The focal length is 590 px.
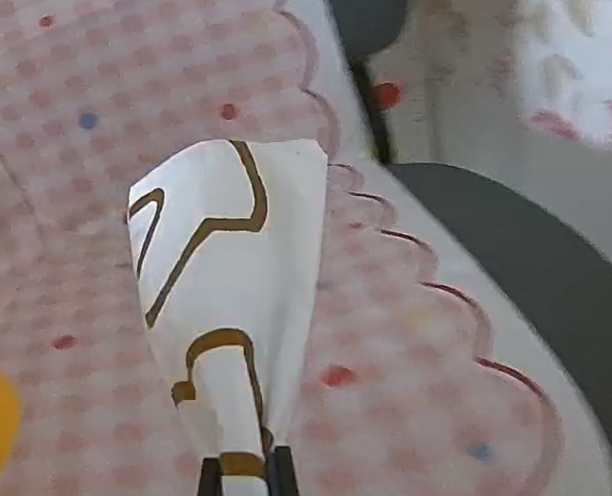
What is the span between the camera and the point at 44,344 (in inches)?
13.23

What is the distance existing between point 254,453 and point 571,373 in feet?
0.668

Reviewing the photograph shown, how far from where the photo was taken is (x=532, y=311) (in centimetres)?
29.3

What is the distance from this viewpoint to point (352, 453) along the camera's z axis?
9.50 inches

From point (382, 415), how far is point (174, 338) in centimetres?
15.5

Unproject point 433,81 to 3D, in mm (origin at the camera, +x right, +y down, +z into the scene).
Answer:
(185, -243, 814)

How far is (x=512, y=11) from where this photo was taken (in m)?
0.605

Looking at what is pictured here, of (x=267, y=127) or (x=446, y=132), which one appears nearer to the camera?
(x=267, y=127)

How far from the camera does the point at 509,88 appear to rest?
0.665m

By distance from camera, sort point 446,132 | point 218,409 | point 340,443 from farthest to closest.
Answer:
1. point 446,132
2. point 340,443
3. point 218,409

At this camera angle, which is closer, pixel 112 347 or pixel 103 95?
pixel 112 347

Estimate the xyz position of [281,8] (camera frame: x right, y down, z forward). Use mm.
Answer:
(-15, -197, 453)

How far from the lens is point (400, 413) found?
0.841 feet

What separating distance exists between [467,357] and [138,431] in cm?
16.5

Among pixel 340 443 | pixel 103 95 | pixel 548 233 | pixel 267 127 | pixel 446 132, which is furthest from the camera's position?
pixel 446 132

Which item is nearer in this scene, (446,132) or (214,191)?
(214,191)

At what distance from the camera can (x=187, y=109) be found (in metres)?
0.474

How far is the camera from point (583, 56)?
53.4cm

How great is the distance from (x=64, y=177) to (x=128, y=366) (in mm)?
231

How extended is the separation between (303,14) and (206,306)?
0.389 meters

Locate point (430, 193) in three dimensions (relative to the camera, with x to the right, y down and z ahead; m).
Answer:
(0.092, -0.041, 0.426)

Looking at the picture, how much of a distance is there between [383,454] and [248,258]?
0.141m

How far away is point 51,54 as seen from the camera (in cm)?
42.4
